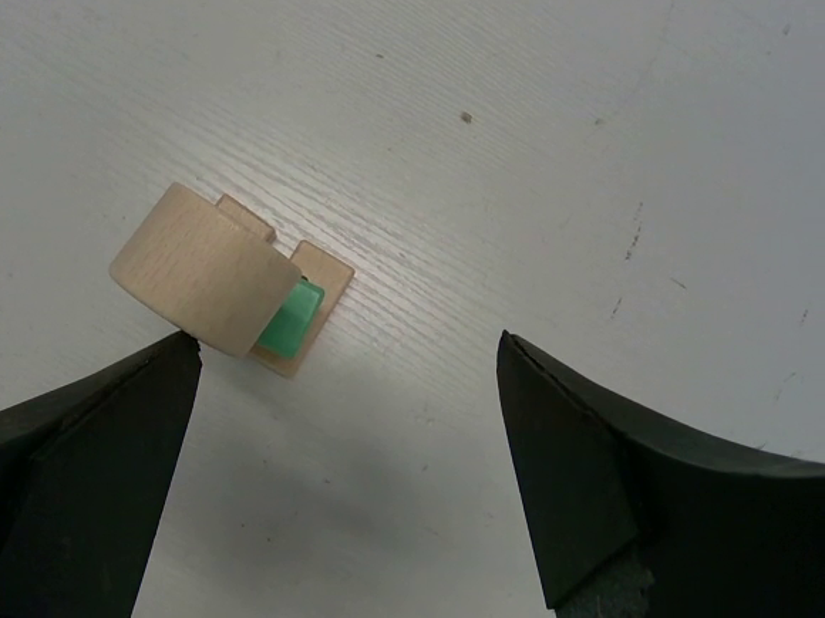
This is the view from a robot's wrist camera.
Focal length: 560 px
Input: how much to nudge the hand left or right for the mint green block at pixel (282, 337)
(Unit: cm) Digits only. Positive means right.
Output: -2.8
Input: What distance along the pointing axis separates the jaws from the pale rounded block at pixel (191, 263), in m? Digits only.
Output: 0.007
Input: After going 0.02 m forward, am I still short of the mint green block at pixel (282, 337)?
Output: Yes.
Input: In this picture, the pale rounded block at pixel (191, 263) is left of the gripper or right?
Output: left
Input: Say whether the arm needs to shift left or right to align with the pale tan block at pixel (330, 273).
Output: left
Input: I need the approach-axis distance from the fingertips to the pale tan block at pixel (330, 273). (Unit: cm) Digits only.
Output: 8.9
